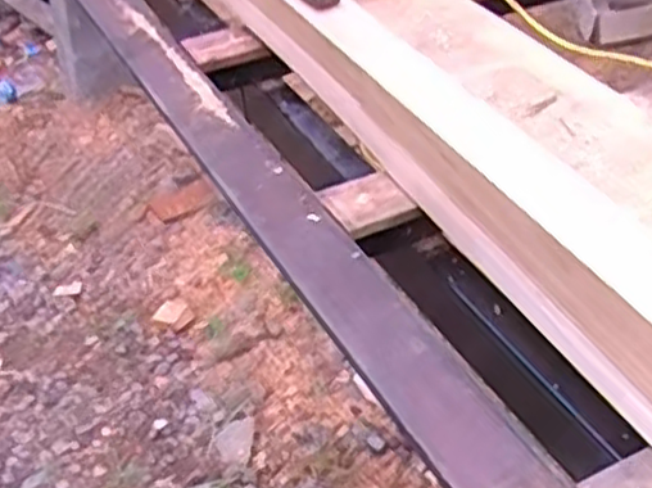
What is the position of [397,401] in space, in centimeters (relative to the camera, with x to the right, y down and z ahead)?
(6.9, 15.2, 86.6)

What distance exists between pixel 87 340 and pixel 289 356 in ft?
1.63

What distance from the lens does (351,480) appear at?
177.3cm

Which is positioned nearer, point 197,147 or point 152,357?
point 197,147

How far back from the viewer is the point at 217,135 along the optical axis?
1304mm

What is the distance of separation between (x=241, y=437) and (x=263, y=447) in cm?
5.1

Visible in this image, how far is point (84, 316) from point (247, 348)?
43.3 cm

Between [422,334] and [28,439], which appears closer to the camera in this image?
[422,334]

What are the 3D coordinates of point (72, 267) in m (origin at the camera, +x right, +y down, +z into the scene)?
(-0.674, 0.064, 2.433)

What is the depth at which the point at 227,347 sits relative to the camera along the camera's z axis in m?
2.15

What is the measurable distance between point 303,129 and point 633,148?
1.780 feet

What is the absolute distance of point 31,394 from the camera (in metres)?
2.01

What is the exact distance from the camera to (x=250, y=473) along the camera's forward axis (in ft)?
5.82

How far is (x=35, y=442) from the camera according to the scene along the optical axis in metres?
1.88

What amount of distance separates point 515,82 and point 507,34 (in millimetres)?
191

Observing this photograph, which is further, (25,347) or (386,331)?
(25,347)

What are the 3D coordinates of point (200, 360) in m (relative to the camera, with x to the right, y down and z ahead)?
(-0.288, 0.268, 2.093)

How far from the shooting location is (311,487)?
175.7 centimetres

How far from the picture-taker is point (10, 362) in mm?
2132

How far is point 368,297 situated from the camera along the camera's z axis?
0.99 m

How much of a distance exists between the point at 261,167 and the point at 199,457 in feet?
2.76

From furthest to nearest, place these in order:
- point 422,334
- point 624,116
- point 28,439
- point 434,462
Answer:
point 28,439 > point 624,116 > point 422,334 > point 434,462

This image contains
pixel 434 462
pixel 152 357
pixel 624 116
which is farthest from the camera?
pixel 152 357
